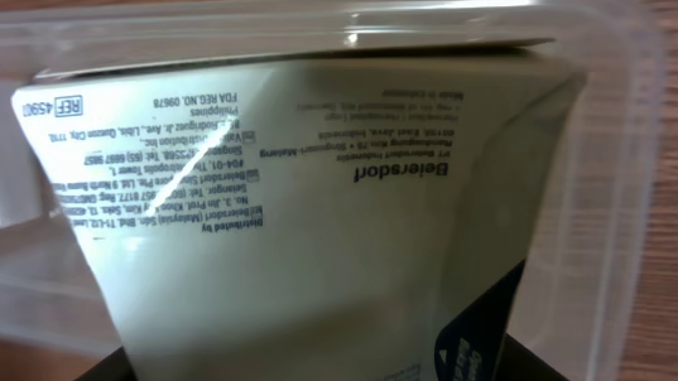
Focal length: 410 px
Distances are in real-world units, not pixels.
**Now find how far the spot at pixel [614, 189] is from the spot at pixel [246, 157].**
around 207 millimetres

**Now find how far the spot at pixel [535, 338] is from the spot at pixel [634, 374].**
around 50 millimetres

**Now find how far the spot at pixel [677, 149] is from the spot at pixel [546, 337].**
around 112 millimetres

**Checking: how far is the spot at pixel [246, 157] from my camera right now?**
around 57 millimetres

